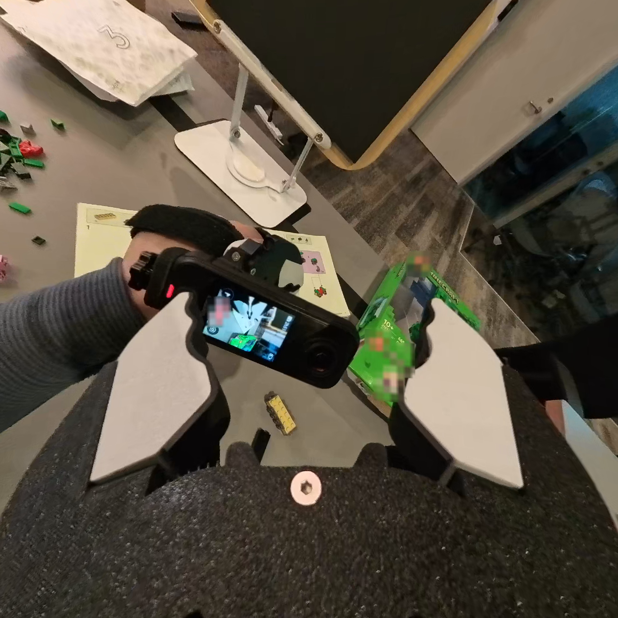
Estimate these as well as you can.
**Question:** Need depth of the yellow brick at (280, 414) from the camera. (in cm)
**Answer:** 33.8 cm

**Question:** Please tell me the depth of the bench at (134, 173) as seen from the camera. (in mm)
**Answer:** 384 mm

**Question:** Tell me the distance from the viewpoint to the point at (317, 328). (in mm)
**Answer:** 139 mm

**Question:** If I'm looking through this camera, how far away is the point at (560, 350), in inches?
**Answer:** 36.6 in

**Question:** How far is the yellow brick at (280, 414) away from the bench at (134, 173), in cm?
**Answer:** 40.7 cm

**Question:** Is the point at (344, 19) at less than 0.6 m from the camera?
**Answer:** yes

